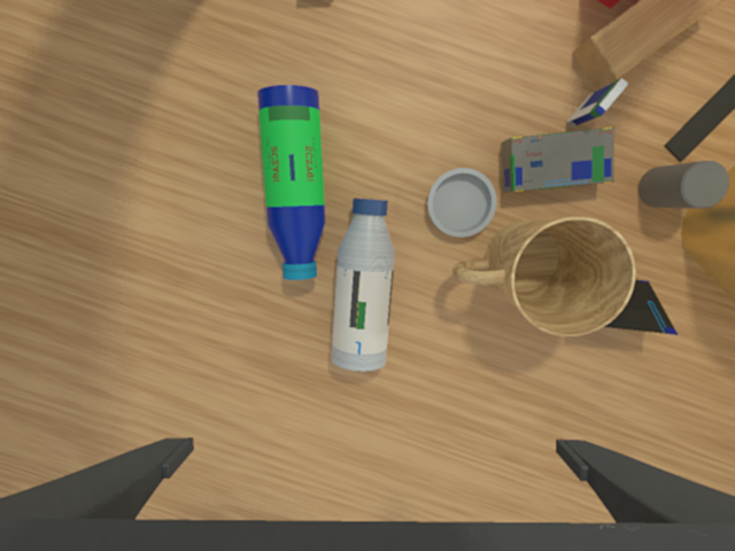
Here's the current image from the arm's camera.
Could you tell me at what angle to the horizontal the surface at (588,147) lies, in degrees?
0°
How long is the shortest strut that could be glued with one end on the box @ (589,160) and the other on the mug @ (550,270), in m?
0.025 m
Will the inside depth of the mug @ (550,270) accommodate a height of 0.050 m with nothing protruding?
yes
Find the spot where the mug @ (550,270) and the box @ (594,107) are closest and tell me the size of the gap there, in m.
0.082 m
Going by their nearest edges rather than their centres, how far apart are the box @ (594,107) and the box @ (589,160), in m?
0.007 m
